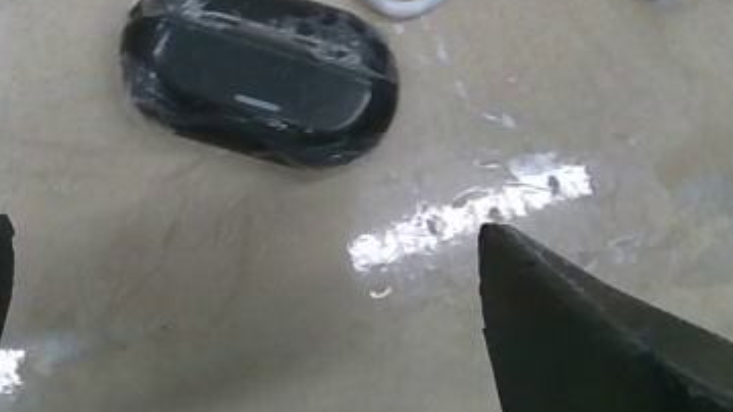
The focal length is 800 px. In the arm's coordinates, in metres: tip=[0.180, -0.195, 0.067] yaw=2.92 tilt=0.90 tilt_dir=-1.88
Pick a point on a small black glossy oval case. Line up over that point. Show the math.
Small black glossy oval case: pixel (248, 68)
Going straight down, the gripper lands at: (225, 213)
Error right in the image ≈ 0.003 m
Error up in the image ≈ 0.035 m
Image right, in the arm's axes = (cos(yaw), sin(yaw)) = (cos(2.92), sin(2.92)) = (-0.976, 0.220)
Image up, in the arm's axes = (-sin(yaw), cos(yaw)) = (-0.220, -0.976)
Move = error right * image right + error up * image up = 0.003 * (-0.976, 0.220) + 0.035 * (-0.220, -0.976) = (-0.011, -0.034) m
Target = tip + move = (0.180, -0.195) + (-0.011, -0.034) = (0.169, -0.229) m
Distance to move = sqrt((-0.011)^2 + (-0.034)^2) = 0.036 m
Lined up already (within 0.02 m)? 0.036 >= 0.02, so no
